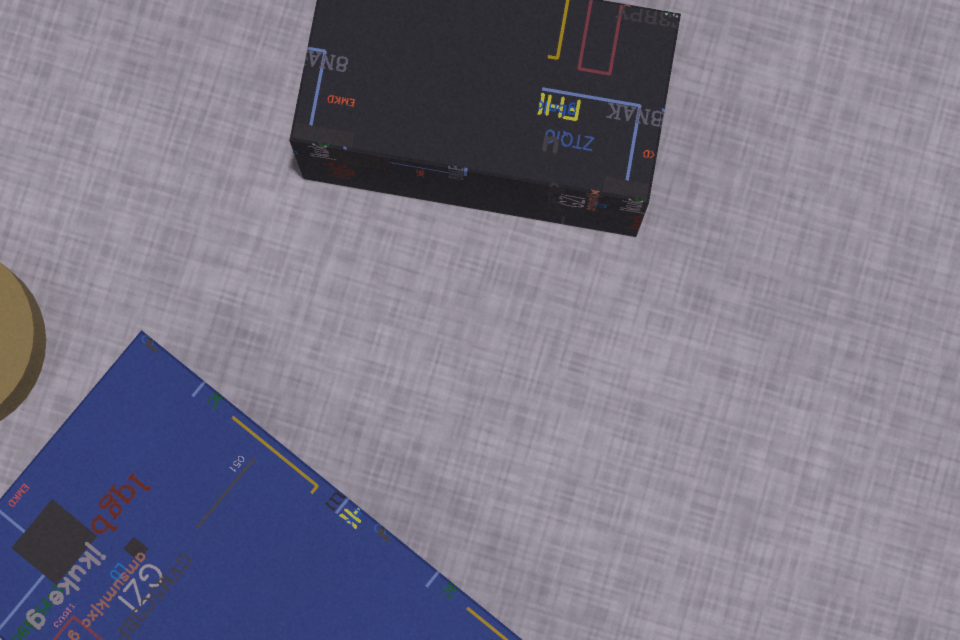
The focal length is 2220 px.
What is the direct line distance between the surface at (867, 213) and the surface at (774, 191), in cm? 2.9 cm.
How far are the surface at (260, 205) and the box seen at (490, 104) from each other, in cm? 8.8 cm.
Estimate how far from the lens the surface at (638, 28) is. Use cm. 62.0 cm.
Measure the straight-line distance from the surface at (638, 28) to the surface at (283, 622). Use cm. 19.2 cm.
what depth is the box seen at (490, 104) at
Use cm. 61.6 cm.
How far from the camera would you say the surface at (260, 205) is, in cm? 66.5 cm.
